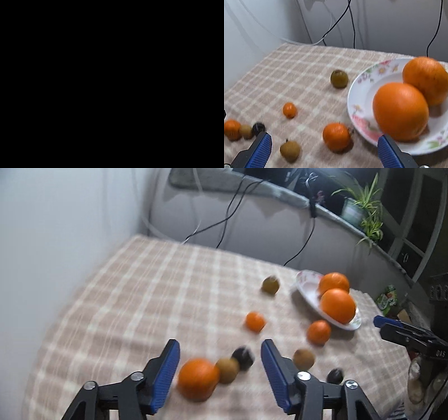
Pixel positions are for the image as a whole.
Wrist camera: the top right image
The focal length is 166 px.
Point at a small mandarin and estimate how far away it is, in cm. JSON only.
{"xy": [290, 109], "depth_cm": 27.5}
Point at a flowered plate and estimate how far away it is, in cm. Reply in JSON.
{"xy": [356, 94], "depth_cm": 24.3}
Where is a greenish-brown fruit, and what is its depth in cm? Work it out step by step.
Location: (339, 78)
Opposite edges: (338, 89), (340, 69)
Size in pixels = √((340 - 338)² + (89 - 69)²) = 20 px
Real size ≈ 3.5 cm
Distance = focal length × real size / size in pixels = 166 × 3.5 / 20 = 29.1 cm
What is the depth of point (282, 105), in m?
0.31
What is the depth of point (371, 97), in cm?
24.7
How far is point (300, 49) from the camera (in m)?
0.47
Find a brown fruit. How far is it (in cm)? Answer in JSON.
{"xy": [290, 151], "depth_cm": 20.5}
